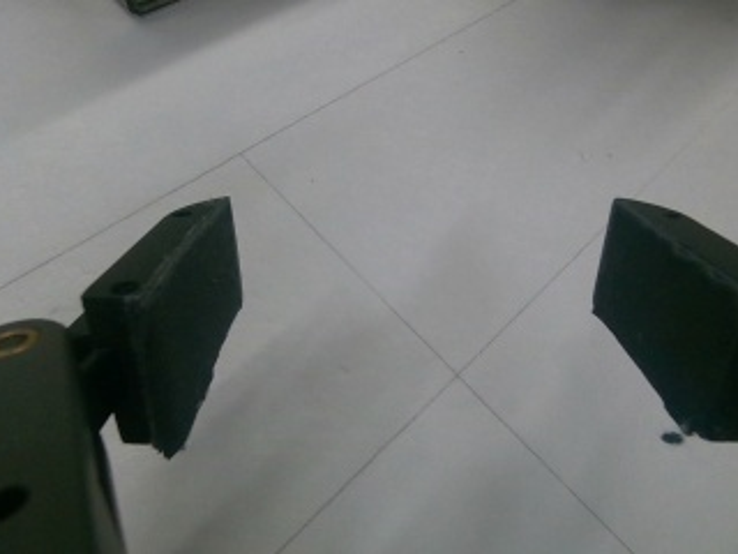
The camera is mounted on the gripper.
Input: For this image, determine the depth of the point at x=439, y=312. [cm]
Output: 13.7 cm.
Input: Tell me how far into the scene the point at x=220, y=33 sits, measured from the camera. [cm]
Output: About 17.8 cm.
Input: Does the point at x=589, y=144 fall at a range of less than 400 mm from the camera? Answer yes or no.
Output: yes
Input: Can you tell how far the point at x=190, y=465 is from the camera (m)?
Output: Close to 0.112 m.
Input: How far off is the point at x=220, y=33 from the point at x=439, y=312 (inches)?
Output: About 5.0 in.
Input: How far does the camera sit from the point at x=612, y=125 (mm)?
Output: Somewhere near 179 mm.
